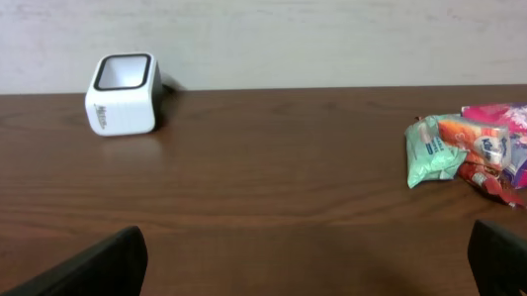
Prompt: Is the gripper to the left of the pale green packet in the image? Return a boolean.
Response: true

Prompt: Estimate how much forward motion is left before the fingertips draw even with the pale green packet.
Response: about 0.256 meters

